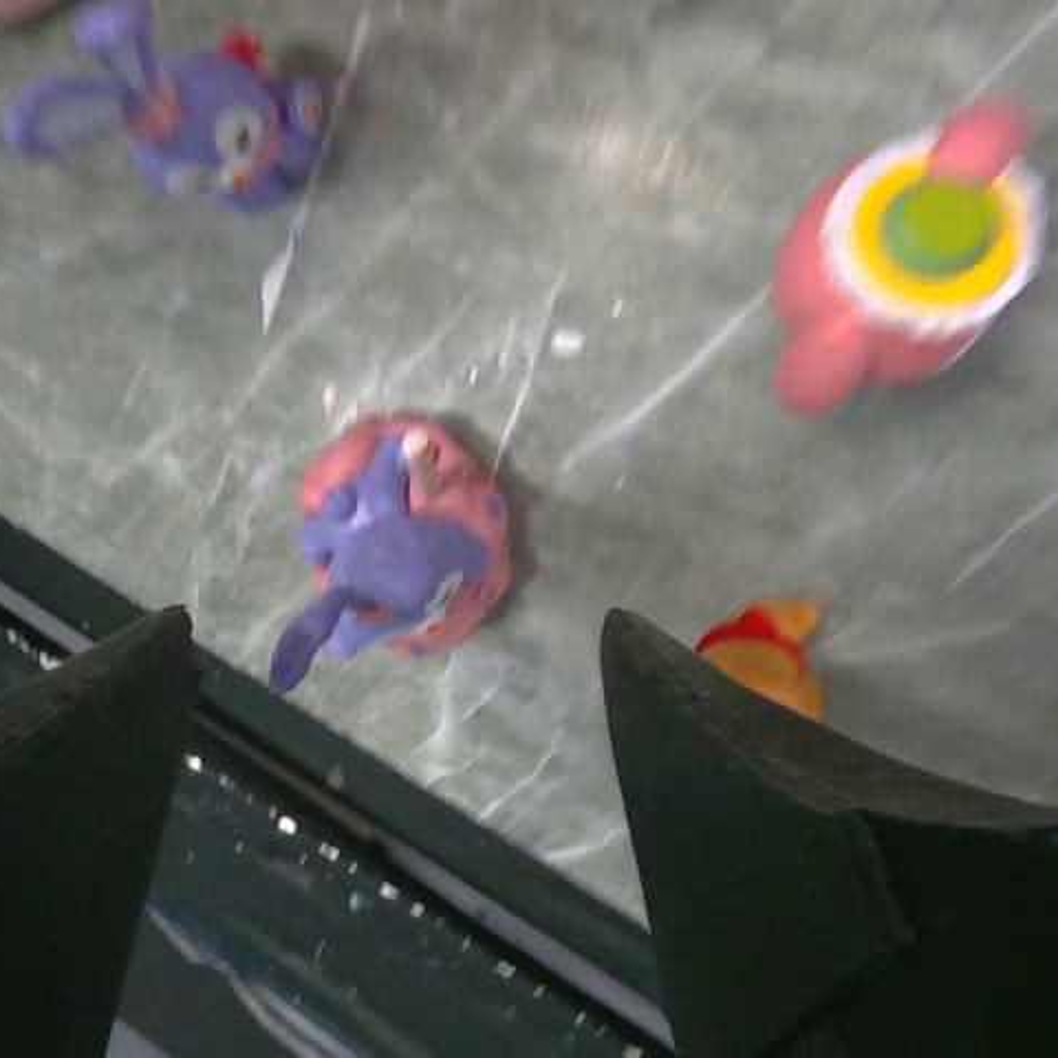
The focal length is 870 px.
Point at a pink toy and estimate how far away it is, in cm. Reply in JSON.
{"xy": [918, 243], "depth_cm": 13.8}
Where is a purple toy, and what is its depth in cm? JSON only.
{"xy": [221, 133], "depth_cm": 20.0}
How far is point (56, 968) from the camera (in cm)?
9.6
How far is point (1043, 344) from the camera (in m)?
0.181
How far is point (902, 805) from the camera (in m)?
0.068
